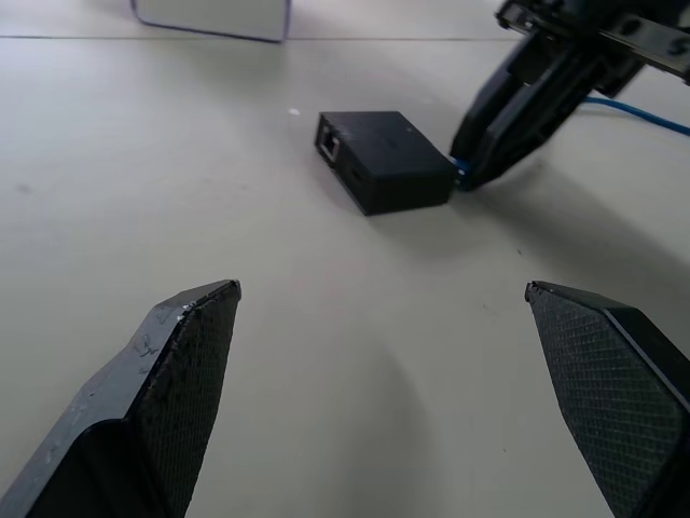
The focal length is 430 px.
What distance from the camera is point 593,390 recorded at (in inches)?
2.96

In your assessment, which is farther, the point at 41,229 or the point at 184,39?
the point at 184,39

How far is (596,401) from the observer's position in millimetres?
74

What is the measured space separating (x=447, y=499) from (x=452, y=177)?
0.132 m

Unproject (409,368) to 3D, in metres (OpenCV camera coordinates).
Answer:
(0.020, 0.034, 0.136)

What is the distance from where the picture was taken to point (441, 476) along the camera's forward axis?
0.114 metres

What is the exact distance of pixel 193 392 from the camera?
0.242ft

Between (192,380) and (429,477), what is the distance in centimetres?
7.3

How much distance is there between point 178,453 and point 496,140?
0.175 meters

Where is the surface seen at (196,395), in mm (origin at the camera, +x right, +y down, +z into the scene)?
(-27, 24, 75)

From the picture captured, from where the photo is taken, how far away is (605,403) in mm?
71

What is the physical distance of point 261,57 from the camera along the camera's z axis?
0.272m

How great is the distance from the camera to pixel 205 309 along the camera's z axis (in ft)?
0.263

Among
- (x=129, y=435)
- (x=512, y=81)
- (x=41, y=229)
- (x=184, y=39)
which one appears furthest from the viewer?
(x=184, y=39)

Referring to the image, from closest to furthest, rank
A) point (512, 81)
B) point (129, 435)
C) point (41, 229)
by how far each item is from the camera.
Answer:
point (129, 435), point (41, 229), point (512, 81)

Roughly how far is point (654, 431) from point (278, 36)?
302 millimetres

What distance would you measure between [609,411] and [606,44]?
0.159 meters

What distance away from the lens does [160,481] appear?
0.063 m

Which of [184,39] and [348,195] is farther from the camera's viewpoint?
[184,39]

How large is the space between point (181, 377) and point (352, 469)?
0.198ft

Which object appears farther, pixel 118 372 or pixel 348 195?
pixel 348 195

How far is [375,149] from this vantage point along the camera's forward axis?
19.0 cm

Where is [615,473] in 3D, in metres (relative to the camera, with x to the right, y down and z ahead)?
(0.044, 0.035, 0.069)
